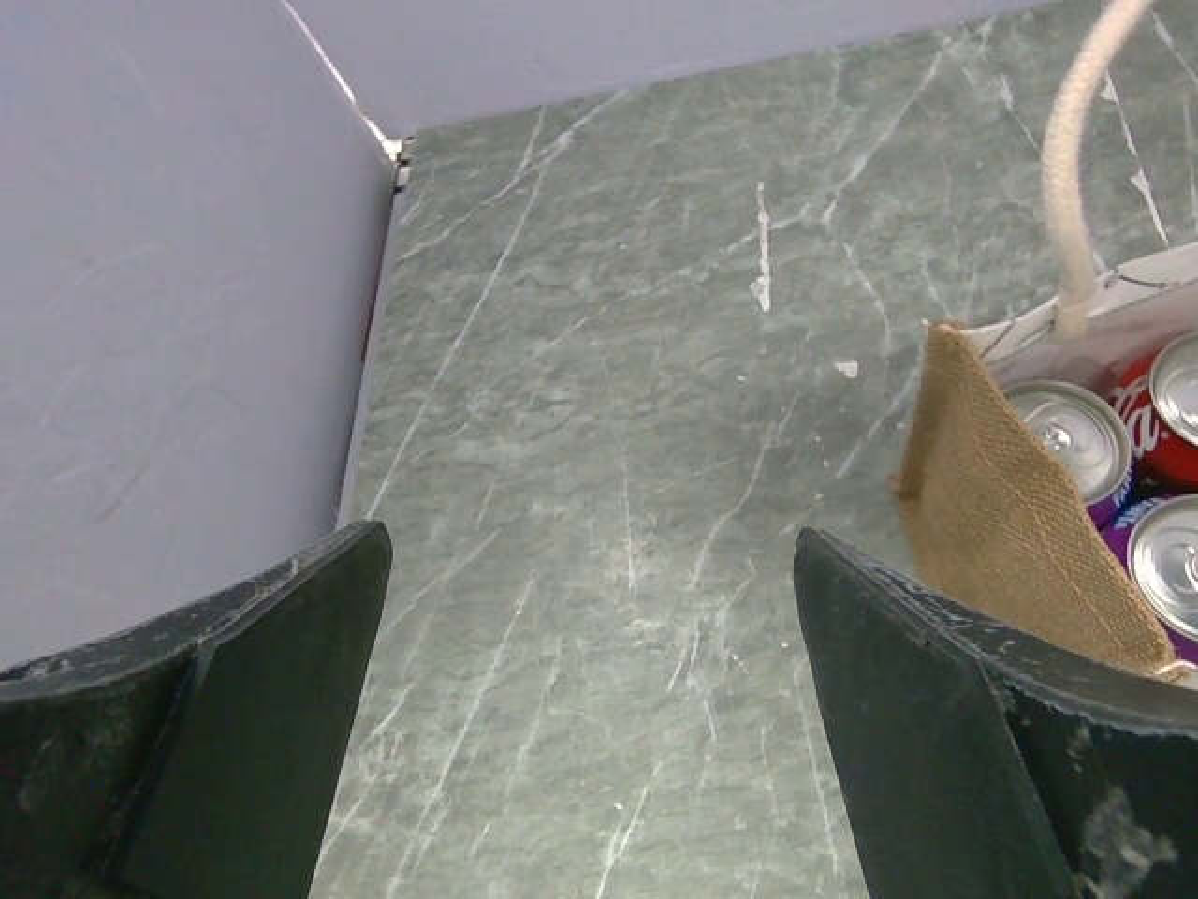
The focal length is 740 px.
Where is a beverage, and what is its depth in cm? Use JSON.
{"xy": [1067, 416], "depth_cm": 28.0}
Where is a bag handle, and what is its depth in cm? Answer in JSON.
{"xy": [1071, 220], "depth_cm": 22.7}
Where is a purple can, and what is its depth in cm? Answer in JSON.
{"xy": [1150, 538], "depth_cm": 25.6}
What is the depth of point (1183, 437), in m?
0.264
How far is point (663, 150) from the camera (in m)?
0.538
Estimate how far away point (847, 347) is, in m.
0.440
